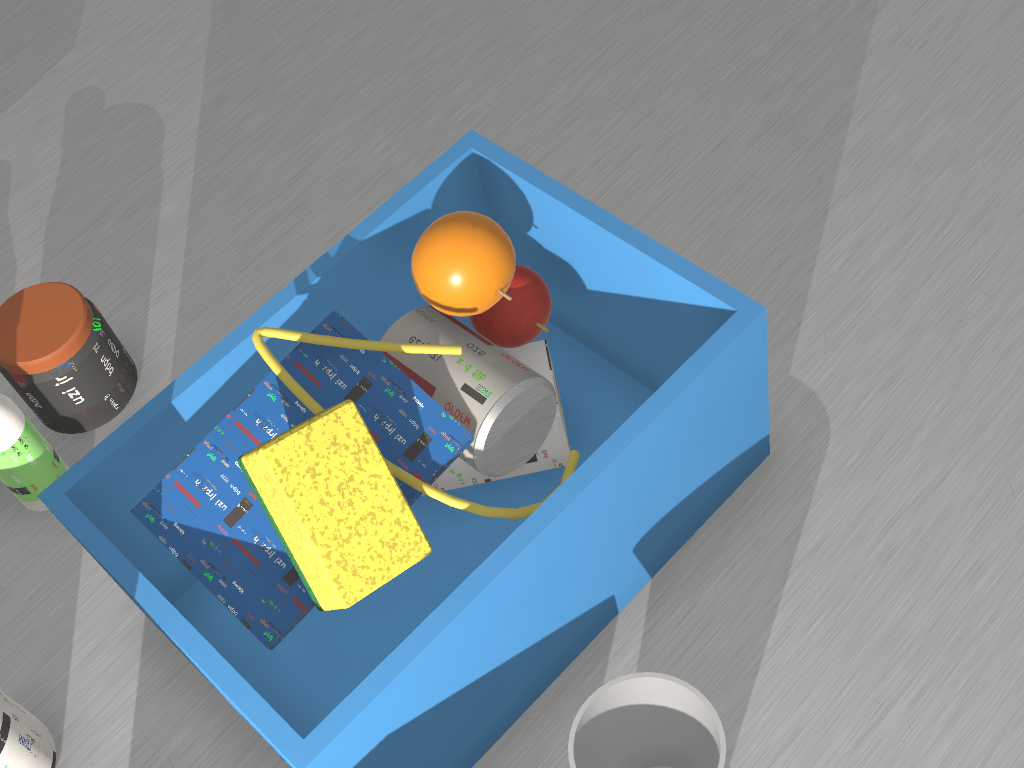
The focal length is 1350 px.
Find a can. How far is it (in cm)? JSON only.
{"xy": [478, 389], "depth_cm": 84.6}
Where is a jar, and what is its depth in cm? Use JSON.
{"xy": [64, 358], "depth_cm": 100.0}
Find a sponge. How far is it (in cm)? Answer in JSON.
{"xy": [335, 506], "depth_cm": 76.5}
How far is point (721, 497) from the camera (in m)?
0.929
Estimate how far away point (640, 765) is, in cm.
83.1
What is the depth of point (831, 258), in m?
1.042
